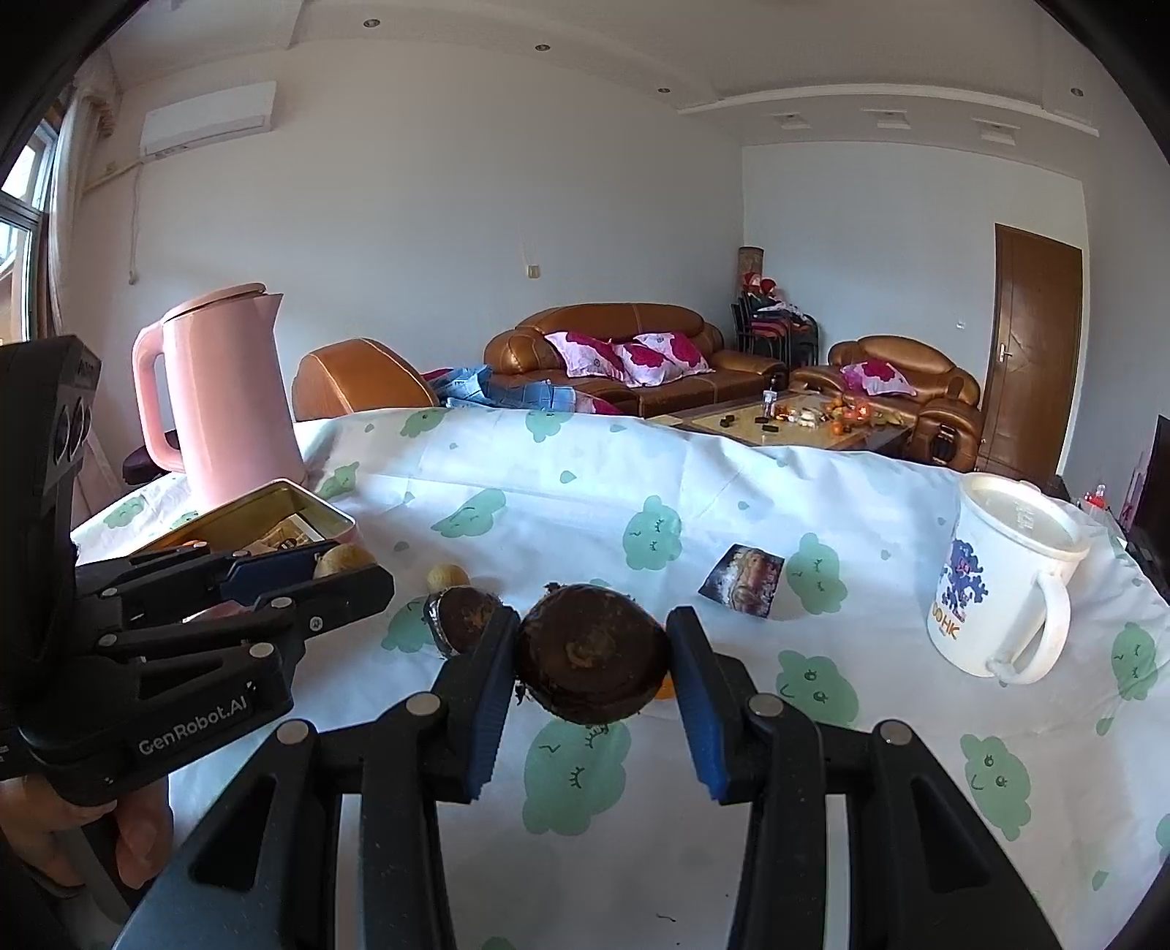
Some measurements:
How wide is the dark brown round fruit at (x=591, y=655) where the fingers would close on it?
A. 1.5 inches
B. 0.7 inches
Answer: A
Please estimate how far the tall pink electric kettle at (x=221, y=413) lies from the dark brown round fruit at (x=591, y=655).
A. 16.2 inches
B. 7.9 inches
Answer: A
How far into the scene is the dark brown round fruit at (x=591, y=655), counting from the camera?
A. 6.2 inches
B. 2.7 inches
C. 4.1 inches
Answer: C
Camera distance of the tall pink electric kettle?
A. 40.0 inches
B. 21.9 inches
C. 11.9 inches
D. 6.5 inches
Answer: C
